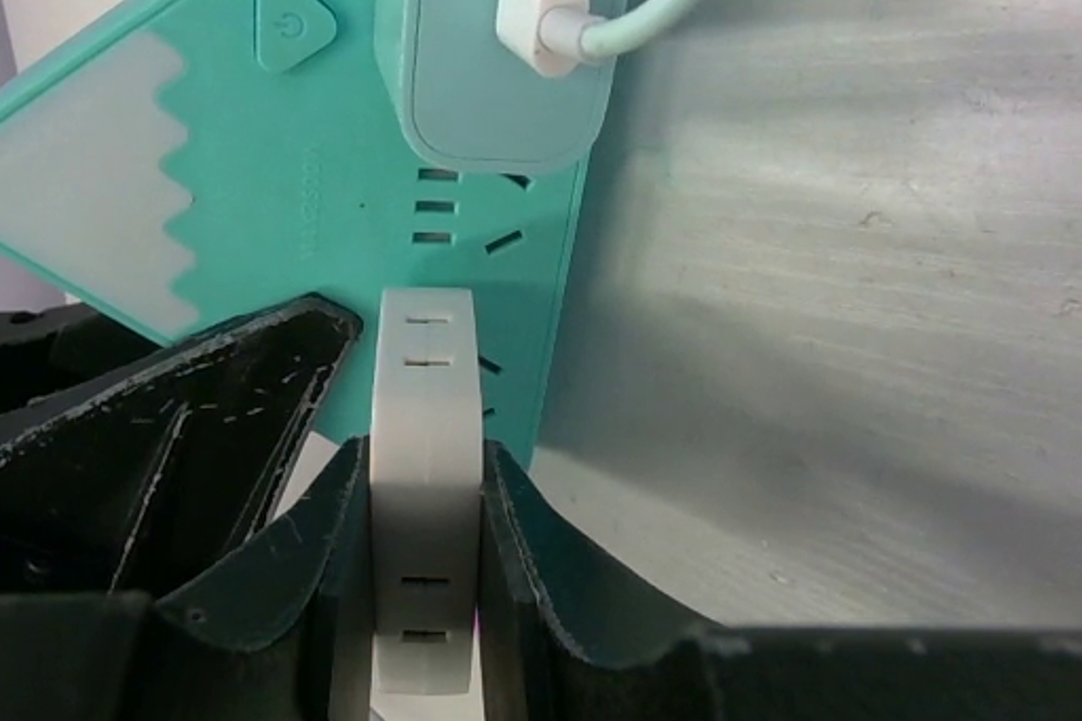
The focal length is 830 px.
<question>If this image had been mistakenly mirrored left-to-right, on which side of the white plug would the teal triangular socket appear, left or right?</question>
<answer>right</answer>
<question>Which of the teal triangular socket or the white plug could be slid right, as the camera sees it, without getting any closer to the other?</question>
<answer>the white plug</answer>
